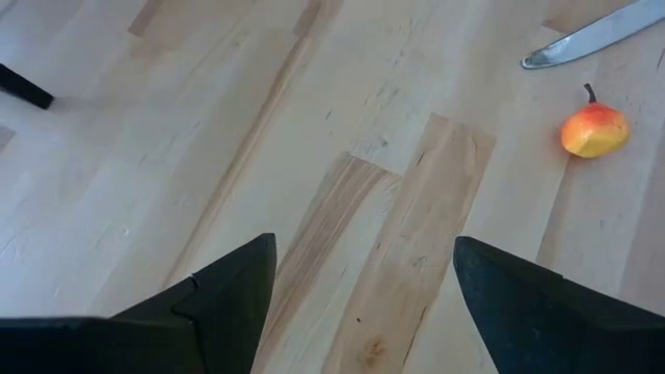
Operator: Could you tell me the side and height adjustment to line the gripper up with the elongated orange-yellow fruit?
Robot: Right 5.2 inches, up 1.0 inches.
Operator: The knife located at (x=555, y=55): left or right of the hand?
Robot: Right.
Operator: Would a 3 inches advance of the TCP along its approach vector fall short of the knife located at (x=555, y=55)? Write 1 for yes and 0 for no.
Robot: 1
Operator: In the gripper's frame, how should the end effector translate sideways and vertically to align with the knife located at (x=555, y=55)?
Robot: Right 5.3 inches, up 2.5 inches.
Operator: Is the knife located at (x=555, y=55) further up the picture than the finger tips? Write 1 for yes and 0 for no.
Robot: 1.
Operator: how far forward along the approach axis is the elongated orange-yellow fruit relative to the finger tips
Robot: ~3.4 inches.
